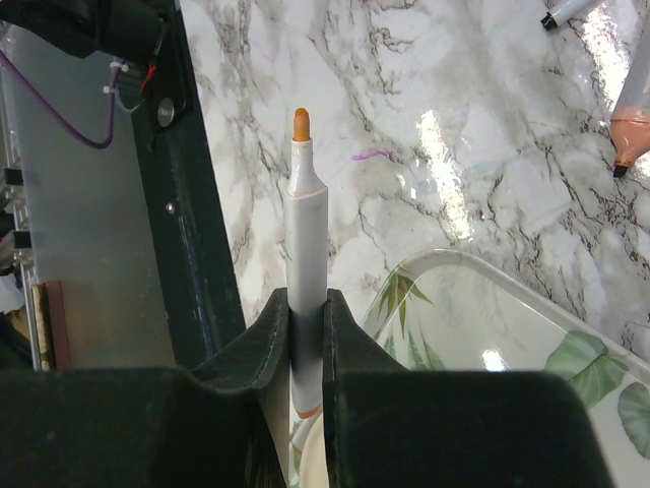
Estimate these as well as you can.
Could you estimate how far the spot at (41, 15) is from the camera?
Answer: Approximately 0.330 m.
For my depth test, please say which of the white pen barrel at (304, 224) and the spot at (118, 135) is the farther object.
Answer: The spot at (118, 135).
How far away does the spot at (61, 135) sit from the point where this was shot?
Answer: Approximately 0.601 m.
